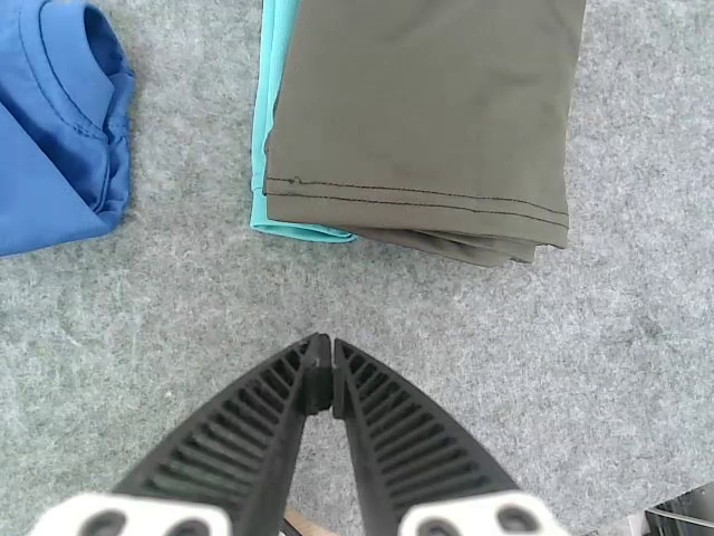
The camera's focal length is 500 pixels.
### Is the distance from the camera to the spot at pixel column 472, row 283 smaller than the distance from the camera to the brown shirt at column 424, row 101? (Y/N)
N

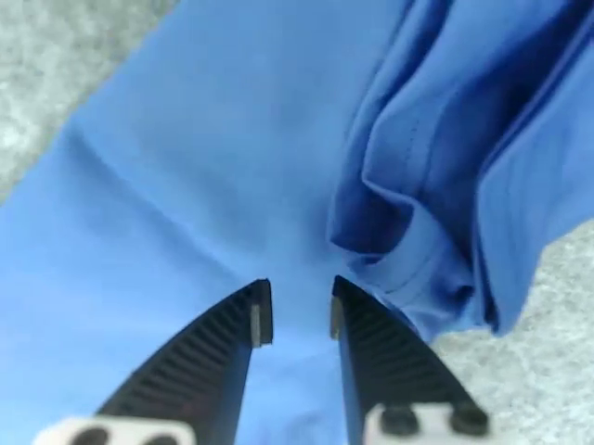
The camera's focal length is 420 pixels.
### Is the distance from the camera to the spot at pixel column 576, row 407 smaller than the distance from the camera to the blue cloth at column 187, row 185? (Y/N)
N

